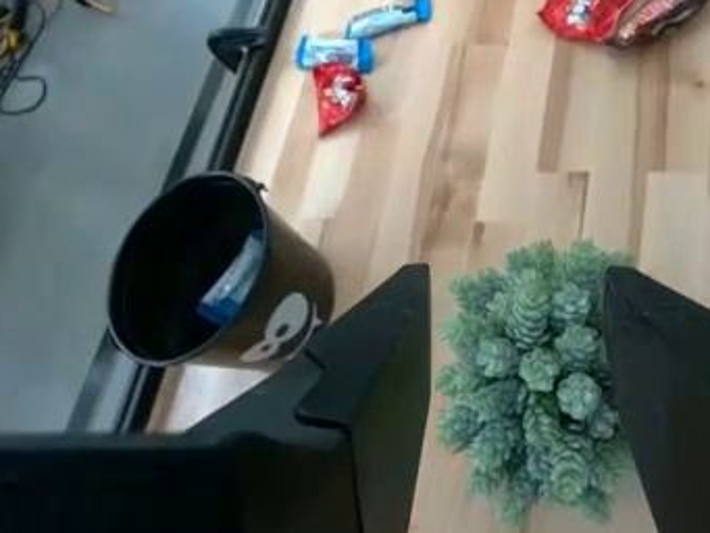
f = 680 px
Suppose a robot drags the plant a little to the left. Relative to the image, is that away from the centre or toward the centre?
[A] toward the centre [B] away from the centre
=> A
On which side should I place a label so it stays clear of the plant, left or right?
[A] left [B] right
=> A
